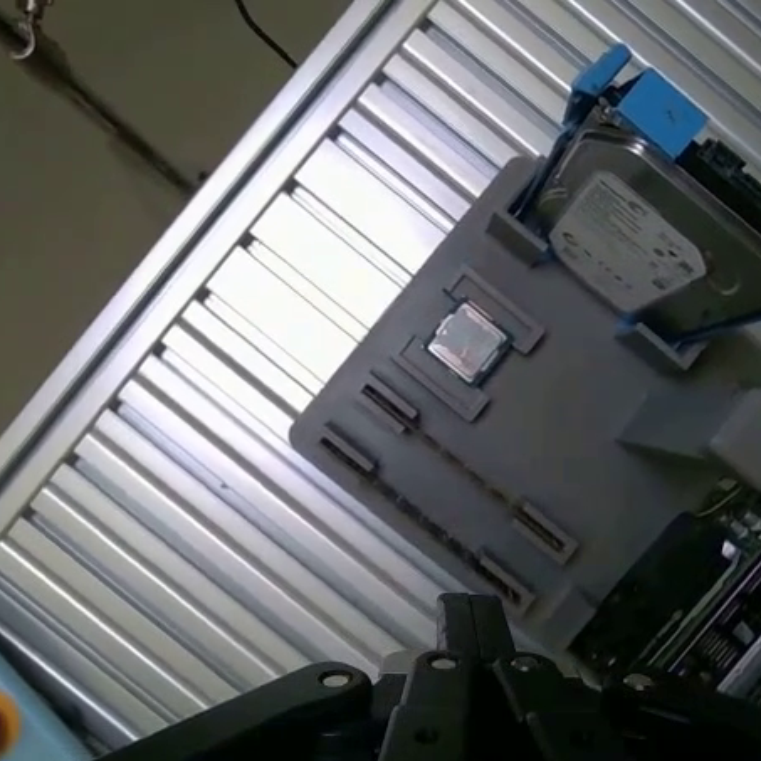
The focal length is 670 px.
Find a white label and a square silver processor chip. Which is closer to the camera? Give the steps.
White label: pixel (610, 236), depth: about 29.0 cm
Square silver processor chip: pixel (467, 343), depth: about 35.5 cm
Comparison: 29.0 < 35.5
Answer: white label
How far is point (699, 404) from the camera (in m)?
0.288
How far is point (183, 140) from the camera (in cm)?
108.6
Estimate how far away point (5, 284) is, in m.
1.101
